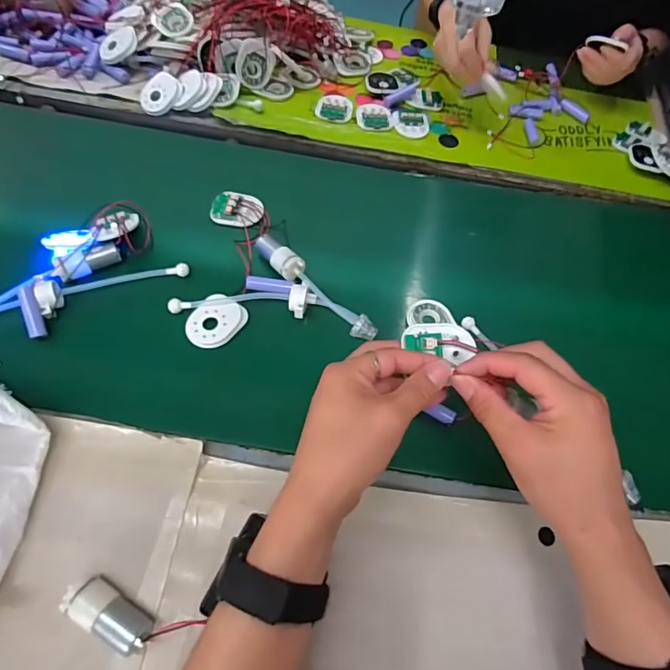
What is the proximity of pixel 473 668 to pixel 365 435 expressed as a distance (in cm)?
20.2

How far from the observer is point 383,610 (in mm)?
365

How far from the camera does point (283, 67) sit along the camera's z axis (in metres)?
0.684

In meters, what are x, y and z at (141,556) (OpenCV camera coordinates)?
(-0.143, 0.164, 0.373)

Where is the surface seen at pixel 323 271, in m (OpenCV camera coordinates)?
(-0.015, -0.095, 0.695)

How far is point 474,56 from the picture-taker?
594mm

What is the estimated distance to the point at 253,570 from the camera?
11.23 inches

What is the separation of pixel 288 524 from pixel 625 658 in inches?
8.27

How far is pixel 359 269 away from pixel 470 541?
427 mm

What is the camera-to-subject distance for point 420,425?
43.5 cm

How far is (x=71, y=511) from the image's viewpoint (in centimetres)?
39.1

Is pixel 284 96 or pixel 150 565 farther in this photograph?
pixel 284 96

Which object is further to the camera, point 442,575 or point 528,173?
point 528,173

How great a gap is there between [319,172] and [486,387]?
0.441 meters

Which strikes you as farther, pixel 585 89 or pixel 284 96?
pixel 585 89

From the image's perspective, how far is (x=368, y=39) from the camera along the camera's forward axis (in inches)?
30.04

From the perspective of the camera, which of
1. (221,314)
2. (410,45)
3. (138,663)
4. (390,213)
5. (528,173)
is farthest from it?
(410,45)

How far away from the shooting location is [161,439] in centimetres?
40.7

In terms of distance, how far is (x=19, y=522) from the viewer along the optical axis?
371mm

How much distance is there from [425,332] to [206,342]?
0.219 meters

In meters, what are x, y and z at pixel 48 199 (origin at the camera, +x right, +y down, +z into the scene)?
(-0.331, -0.159, 0.562)

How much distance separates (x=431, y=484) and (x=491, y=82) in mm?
507

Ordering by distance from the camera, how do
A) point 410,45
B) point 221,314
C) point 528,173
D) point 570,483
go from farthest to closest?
point 410,45
point 528,173
point 221,314
point 570,483
